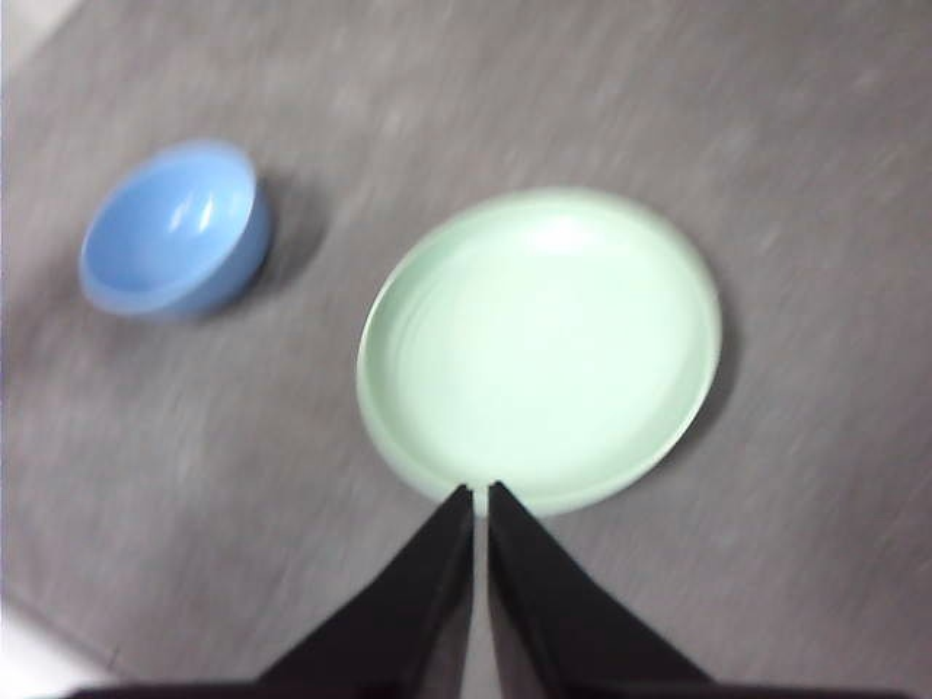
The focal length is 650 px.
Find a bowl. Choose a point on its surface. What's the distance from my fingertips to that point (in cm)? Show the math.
Where the fingertips would meet: at (482, 505), depth: about 12.3 cm
Bowl: at (172, 227), depth: about 50.6 cm
Forward = object depth - fingertip depth = 50.6 - 12.3 = 38.3 cm
Right of the fingertips: about -23.5 cm
Down from the fingertips: about -12.2 cm
Total distance = sqrt(forward^2 + right^2 + down^2) = sqrt(38.3^2 + (-23.5)^2 + (-12.2)^2) = 46.6 cm
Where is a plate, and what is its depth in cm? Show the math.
Position in the image: (539, 348)
Edge pixels: (364, 326), (715, 373)
Apparent span = sqrt((715 - 364)^2 + (373 - 326)^2) = 354 px
Physical span: about 19.8 cm
Depth = focal length * physical span / apparent span = 650 * 19.8 / 354 = 36.4 cm
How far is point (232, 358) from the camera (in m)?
0.448
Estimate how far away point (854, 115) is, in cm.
40.1
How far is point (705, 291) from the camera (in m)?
0.344
